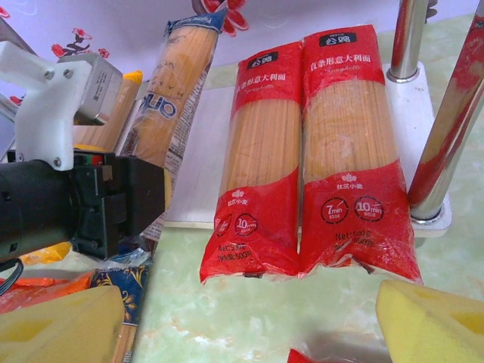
If the red spaghetti pack at (357, 223) and the shelved red pack at (252, 242) were accidentally swapped, on which side of the red spaghetti pack at (357, 223) would the shelved red pack at (252, 242) then be, right or left?
Answer: Right.
Suppose something hits the red spaghetti pack at (357, 223) on the side opposite the shelved red pack at (252, 242). Does the red spaghetti pack at (357, 223) move right or left in the image?
Answer: Left.
